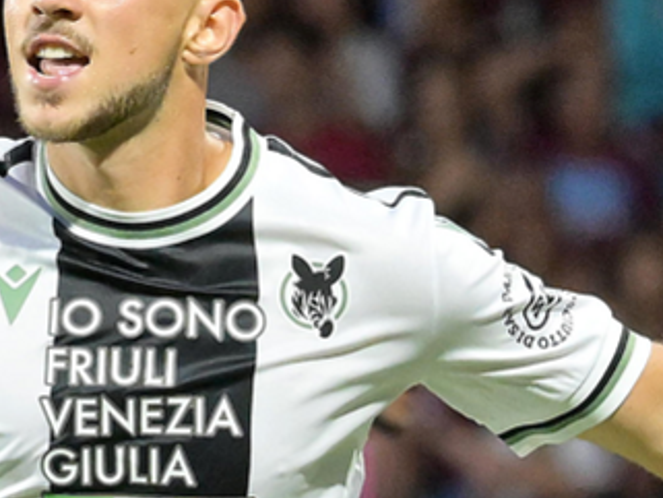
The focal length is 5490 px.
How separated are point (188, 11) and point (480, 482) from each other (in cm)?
1176

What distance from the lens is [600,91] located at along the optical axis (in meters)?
21.6

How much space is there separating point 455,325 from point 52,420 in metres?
0.60

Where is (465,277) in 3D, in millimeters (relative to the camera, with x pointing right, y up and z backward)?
(189, -41, -7741)

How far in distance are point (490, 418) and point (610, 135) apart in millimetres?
13571

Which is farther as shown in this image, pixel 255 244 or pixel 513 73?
pixel 513 73

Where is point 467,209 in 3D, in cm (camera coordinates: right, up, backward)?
(51, 15, -2056)

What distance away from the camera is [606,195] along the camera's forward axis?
21.1m

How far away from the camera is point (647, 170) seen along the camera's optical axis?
21.3 m

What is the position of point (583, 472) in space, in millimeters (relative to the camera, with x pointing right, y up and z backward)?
(891, -789, -19460)

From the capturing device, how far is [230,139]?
8067mm

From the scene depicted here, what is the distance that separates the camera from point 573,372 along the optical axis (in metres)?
7.79

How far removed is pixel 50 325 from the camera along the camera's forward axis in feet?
25.0

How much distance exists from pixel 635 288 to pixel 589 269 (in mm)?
792

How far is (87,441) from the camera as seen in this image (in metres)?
7.56

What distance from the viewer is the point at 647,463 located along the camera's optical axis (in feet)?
26.1

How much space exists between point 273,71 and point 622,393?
1463 cm

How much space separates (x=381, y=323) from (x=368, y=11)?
1665 centimetres

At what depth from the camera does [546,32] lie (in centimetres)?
2294
